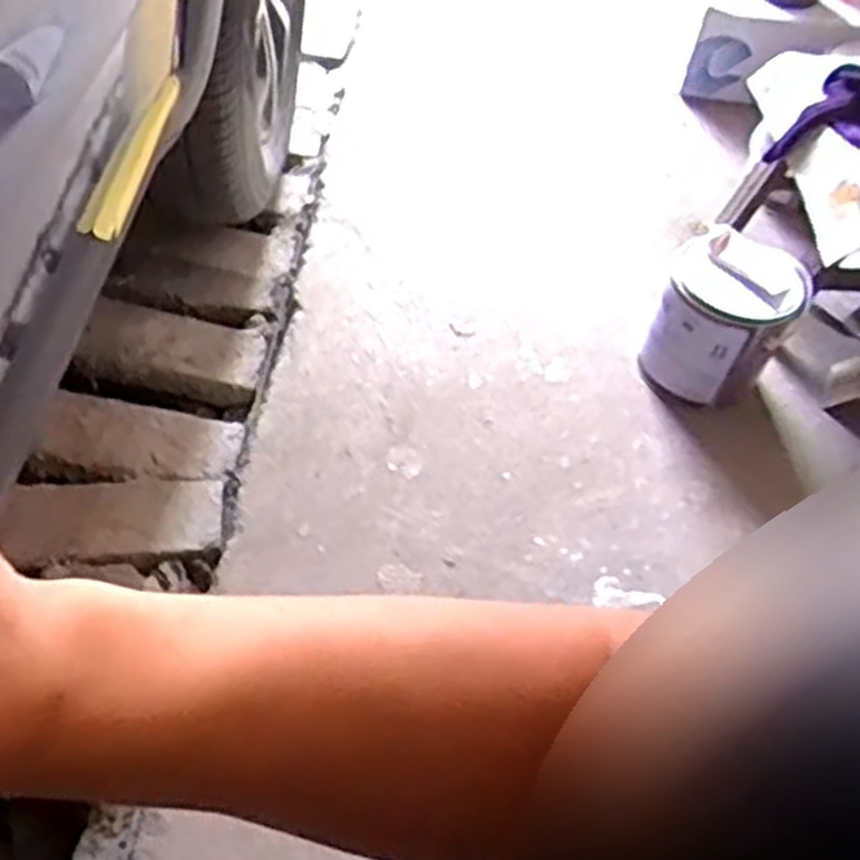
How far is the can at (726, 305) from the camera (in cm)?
120.0
